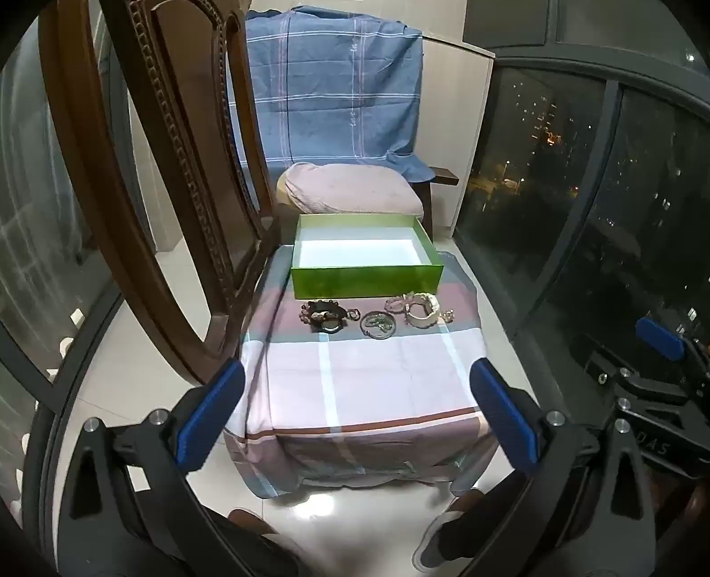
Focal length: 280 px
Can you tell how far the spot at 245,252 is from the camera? About 408 mm
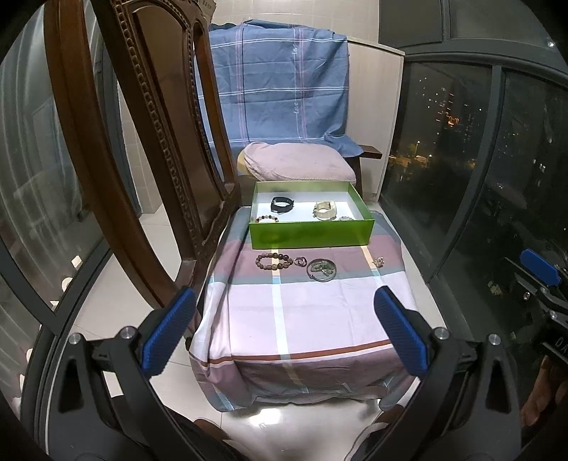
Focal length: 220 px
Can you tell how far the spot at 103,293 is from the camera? About 757 mm
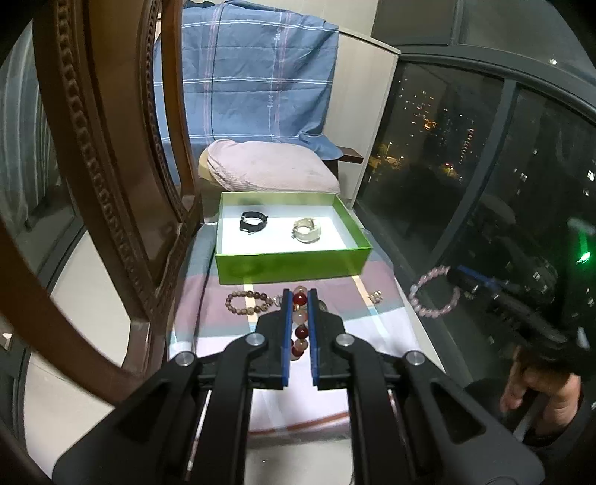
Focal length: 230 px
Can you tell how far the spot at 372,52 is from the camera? About 895 mm
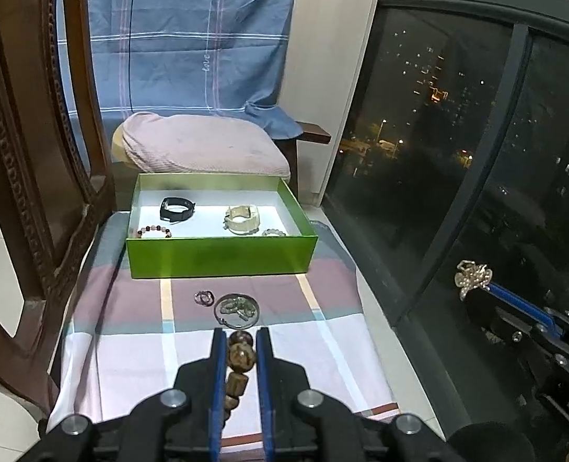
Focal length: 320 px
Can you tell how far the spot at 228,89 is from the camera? About 1133 mm
